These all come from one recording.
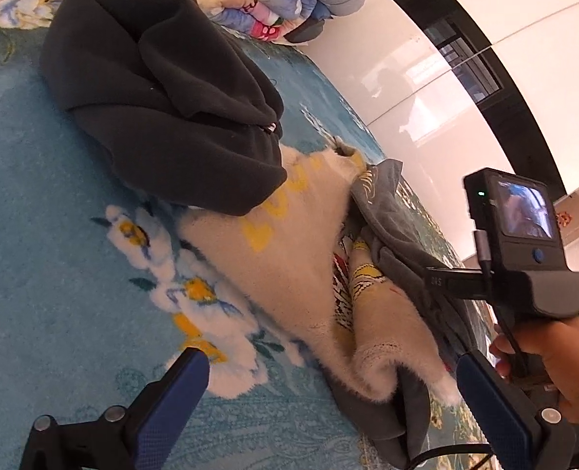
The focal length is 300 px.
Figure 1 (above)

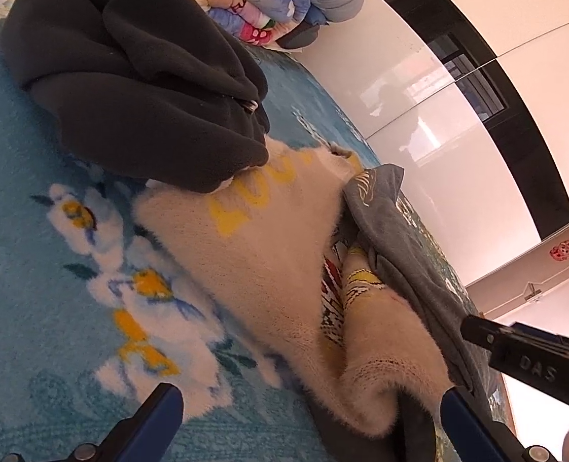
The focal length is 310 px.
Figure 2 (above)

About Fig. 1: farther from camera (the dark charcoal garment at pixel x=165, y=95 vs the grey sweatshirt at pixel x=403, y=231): grey sweatshirt
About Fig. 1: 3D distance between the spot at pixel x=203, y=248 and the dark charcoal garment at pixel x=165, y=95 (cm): 11.8
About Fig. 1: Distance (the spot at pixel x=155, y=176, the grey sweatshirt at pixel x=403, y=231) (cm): 32.9
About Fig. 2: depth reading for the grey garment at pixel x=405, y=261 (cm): 28.8
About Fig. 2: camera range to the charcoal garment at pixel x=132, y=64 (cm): 15.9
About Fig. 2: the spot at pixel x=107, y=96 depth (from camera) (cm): 15.1
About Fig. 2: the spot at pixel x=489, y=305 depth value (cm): 251.2
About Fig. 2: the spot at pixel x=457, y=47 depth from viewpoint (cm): 119.0
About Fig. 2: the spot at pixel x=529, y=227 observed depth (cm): 138.5
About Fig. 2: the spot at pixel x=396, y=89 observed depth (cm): 134.3
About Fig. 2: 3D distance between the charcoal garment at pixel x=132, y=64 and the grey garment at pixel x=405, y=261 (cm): 28.3
